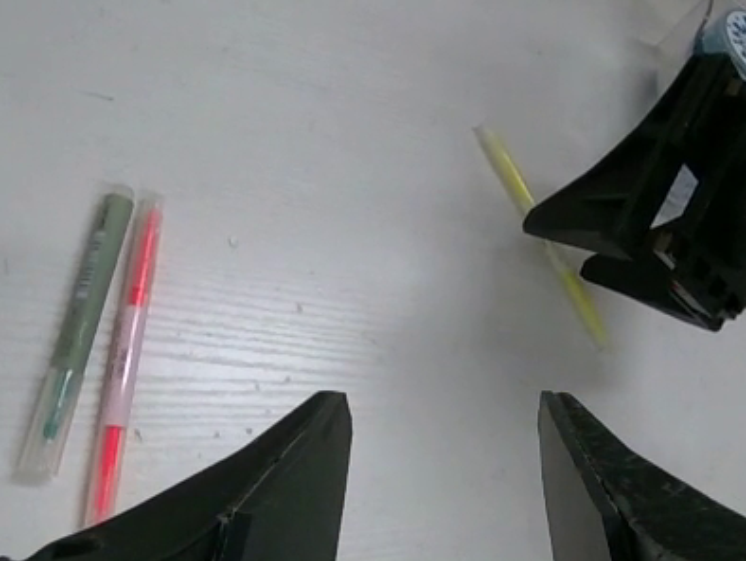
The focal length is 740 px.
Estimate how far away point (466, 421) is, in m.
0.37
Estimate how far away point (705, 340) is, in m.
0.50
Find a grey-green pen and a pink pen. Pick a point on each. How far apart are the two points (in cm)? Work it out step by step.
Grey-green pen: pixel (72, 351), depth ≈ 27.9 cm
Pink pen: pixel (131, 323), depth ≈ 29.5 cm
Difference across the image ≈ 1.9 cm
Depth difference = 29.5 - 27.9 = 1.6 cm
Distance = √(difference across the image² + depth difference²) = √(1.9² + 1.6²) = 2.5 cm
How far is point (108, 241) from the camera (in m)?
0.30
